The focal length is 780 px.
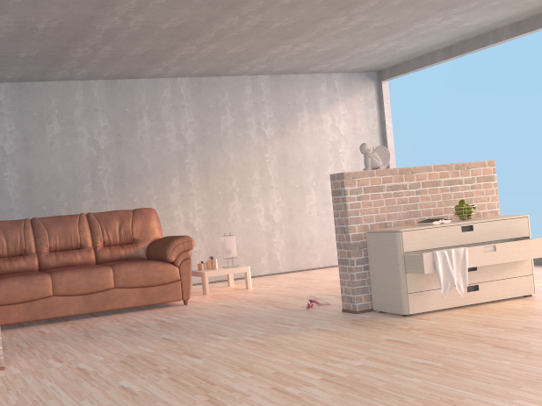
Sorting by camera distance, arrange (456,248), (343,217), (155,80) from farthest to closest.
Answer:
(155,80), (343,217), (456,248)

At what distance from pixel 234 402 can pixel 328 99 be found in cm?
701

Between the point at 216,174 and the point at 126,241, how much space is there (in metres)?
1.91

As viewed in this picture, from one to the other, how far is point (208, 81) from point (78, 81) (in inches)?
62.2

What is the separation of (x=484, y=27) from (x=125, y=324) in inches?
188

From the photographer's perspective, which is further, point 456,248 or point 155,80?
point 155,80

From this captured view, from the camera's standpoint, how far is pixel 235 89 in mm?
9500

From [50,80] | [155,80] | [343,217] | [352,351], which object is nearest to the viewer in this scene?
[352,351]

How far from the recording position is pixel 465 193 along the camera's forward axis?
6.32 m

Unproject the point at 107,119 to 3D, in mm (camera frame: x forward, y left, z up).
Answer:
(8777, 1862, 953)

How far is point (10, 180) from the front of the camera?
828cm

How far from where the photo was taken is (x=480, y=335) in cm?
462

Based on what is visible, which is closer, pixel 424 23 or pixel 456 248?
pixel 456 248

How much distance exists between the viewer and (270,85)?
31.8 feet

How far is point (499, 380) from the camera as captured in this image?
3.53 meters

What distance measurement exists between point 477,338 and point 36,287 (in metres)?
3.84

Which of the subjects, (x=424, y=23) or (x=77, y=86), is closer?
(x=424, y=23)

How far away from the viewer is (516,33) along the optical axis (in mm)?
8184

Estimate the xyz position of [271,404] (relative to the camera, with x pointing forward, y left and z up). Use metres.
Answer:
(3.39, 0.00, -0.88)

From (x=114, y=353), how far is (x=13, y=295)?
6.56 ft

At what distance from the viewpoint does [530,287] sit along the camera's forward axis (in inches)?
235

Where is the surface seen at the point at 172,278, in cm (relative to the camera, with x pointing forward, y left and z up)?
(720, 92, -70)

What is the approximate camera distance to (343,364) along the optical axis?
4.11 meters
